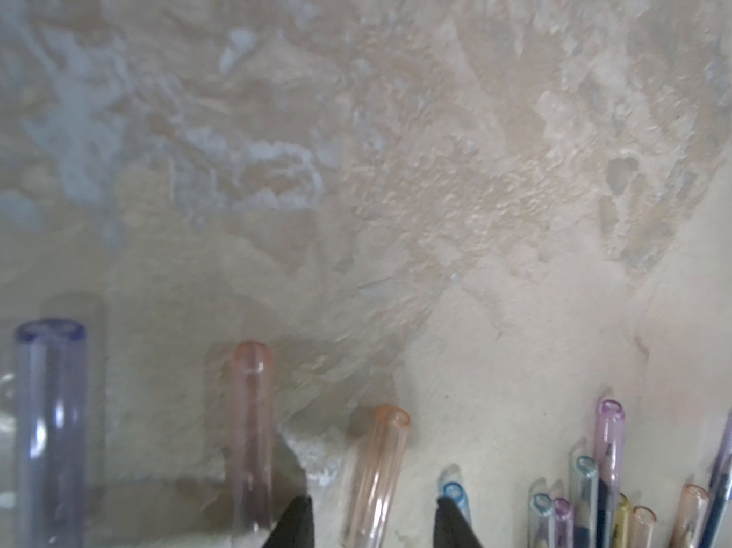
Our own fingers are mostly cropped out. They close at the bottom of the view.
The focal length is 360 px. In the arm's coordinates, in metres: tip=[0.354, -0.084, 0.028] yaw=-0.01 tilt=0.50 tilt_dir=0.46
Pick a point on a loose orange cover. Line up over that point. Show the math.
Loose orange cover: pixel (381, 474)
Where the gripper would land: (362, 490)
Gap right in the image ≈ 0.006 m
Gap up in the image ≈ 0.003 m
Image right, in the arm's axes = (cos(yaw), sin(yaw)) = (cos(-0.01), sin(-0.01)) = (1.000, -0.010)
Image up, in the arm's axes = (-sin(yaw), cos(yaw)) = (0.010, 1.000)
Move = gap right × image right + gap up × image up = 0.006 × (1.000, -0.010) + 0.003 × (0.010, 1.000) = (0.006, 0.003) m
Target = tip + move = (0.354, -0.084) + (0.006, 0.003) = (0.360, -0.081) m
Distance to move = √(0.006² + 0.003²) = 0.007 m
Lined up to begin with (within 0.02 m)? 0.007 < 0.02, so yes
